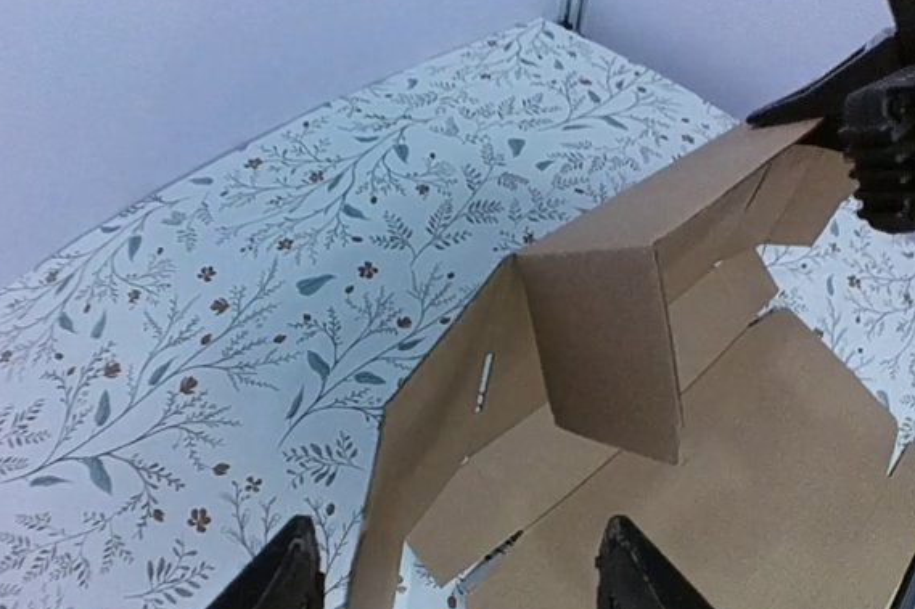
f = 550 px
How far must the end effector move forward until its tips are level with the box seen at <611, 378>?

60 millimetres

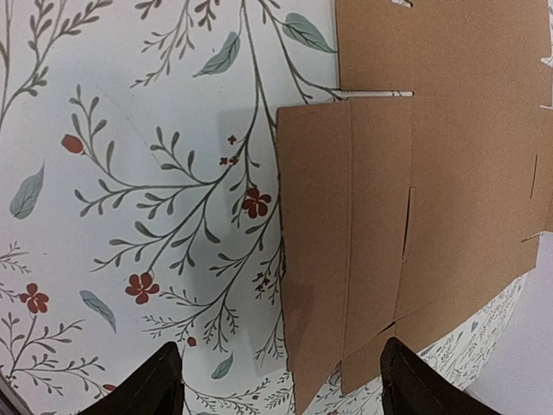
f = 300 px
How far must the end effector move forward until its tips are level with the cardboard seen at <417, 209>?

114 millimetres

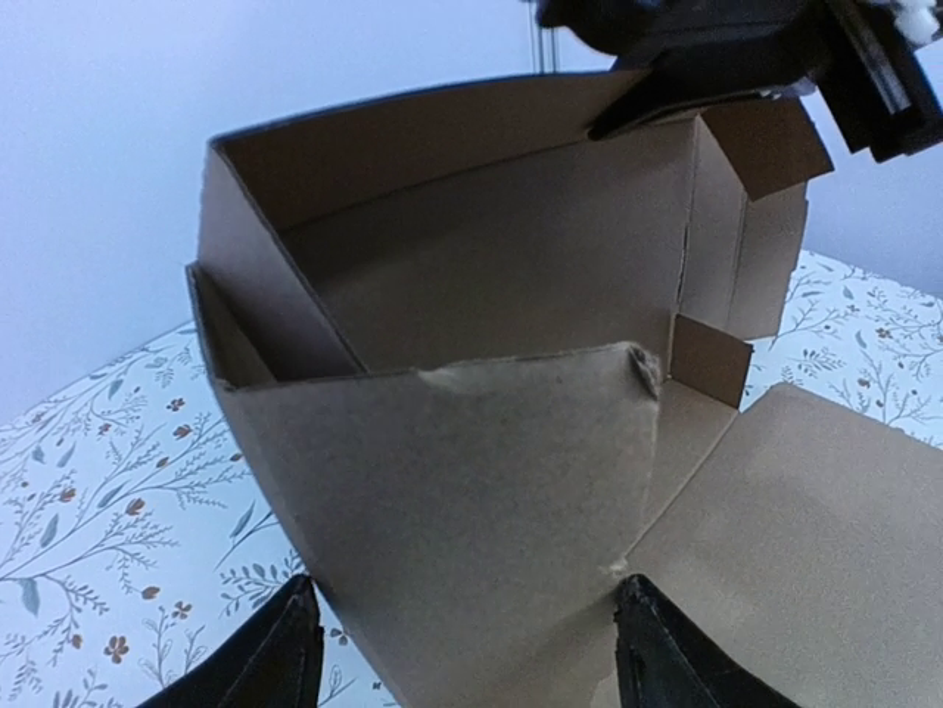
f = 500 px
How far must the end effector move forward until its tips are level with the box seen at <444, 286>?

75 millimetres

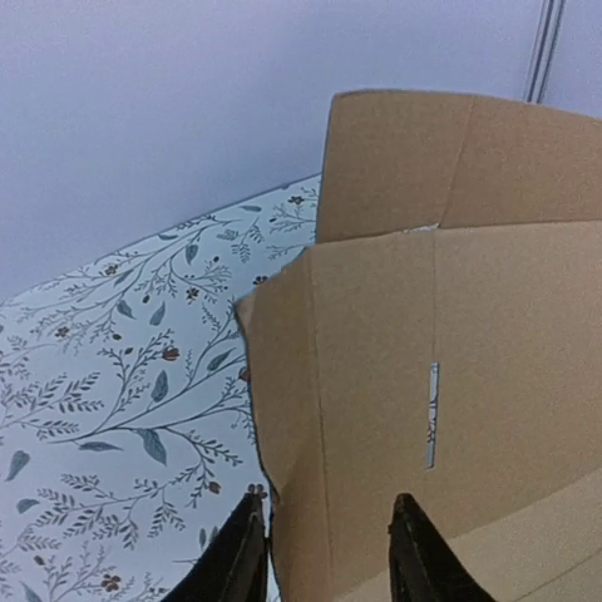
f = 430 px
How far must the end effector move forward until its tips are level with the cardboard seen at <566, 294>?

123 millimetres

